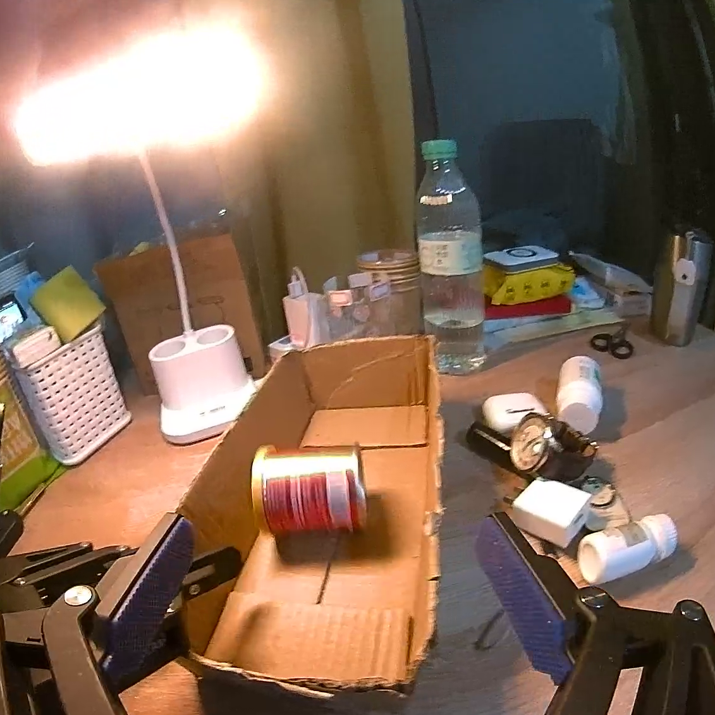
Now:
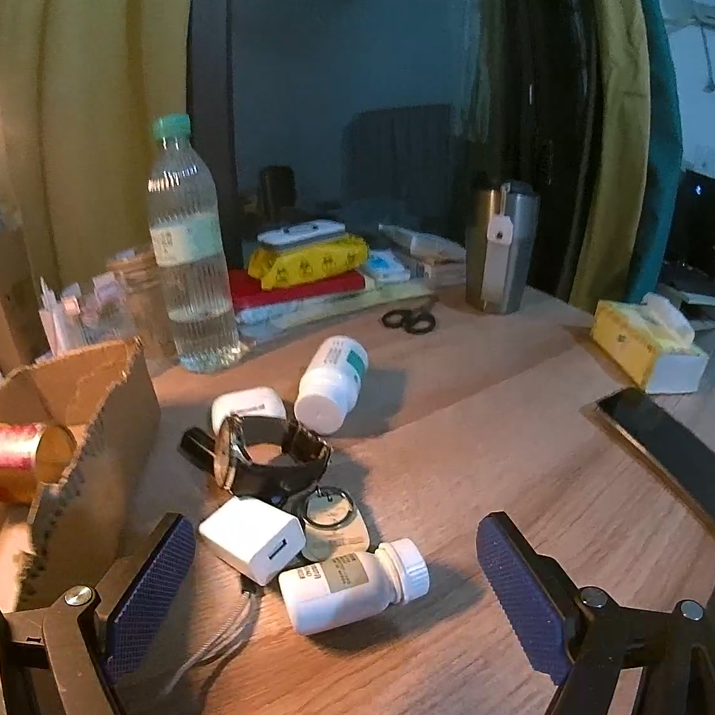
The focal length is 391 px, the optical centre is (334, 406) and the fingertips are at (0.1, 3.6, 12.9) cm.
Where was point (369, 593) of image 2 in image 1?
[647, 549]
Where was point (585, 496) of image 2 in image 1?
out of view
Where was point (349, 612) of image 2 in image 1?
[637, 562]
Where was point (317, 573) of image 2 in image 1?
[617, 533]
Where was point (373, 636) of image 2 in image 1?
[633, 588]
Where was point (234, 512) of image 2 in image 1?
[545, 490]
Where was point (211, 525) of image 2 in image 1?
[525, 501]
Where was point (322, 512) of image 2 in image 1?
[594, 495]
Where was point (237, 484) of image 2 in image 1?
[543, 469]
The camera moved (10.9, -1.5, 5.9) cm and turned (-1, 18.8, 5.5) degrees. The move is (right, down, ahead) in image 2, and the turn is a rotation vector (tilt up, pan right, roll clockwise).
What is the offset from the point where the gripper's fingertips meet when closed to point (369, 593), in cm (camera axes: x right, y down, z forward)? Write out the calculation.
Same point in image 1: (647, 549)
Lens distortion: too large to triangulate
Depth ≈ 14.8 cm
Right of the camera ≈ 1.4 cm
Down from the camera ≈ 7.7 cm
Offset = (right, down, depth) - fingertips = (1.4, 7.7, 14.8) - (0.1, 3.6, 12.9) = (1.3, 4.1, 1.9) cm
Between the fingers? no
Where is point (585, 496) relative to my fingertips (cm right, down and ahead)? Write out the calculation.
Same point in image 1: out of view, so can't triangulate
Depth ≈ 20.9 cm
Right of the camera ≈ 16.1 cm
Down from the camera ≈ 5.8 cm
Offset = (right, down, depth) - fingertips = (16.1, 5.8, 20.9) - (0.1, 3.6, 12.9) = (16.0, 2.2, 8.0) cm
Between the fingers? no
